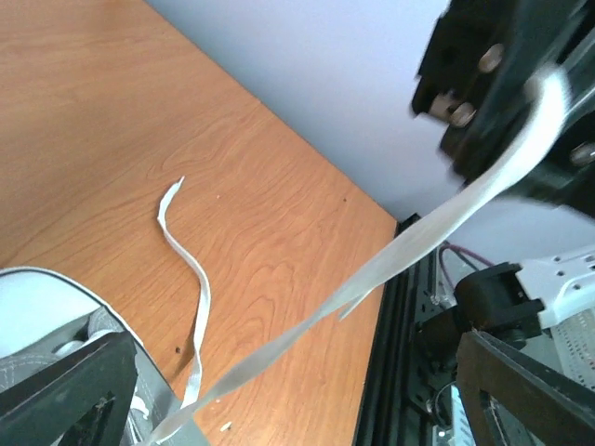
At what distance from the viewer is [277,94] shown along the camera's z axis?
70.1cm

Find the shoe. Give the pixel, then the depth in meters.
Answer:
(46, 297), 0.223 meters

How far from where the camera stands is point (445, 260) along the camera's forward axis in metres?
0.683

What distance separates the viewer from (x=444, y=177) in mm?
675

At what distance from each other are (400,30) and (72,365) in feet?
2.145

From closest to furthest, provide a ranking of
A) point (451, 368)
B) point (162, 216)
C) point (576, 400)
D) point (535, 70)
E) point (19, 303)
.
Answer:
point (576, 400) → point (535, 70) → point (19, 303) → point (162, 216) → point (451, 368)

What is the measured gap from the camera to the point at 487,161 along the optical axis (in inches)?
3.44

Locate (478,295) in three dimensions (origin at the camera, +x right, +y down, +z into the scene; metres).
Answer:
(0.205, 0.079, 0.402)

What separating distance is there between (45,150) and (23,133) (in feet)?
0.081

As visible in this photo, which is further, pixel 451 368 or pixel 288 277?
pixel 451 368

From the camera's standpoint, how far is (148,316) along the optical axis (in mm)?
296

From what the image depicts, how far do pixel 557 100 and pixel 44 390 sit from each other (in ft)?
0.386

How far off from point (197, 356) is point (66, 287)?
0.111 metres

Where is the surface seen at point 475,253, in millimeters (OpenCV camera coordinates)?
(367, 57, 730)

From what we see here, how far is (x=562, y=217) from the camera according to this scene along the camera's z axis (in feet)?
2.108

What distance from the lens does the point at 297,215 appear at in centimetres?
50.0

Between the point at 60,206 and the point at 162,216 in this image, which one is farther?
the point at 162,216

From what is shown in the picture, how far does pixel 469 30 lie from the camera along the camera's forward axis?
141 mm
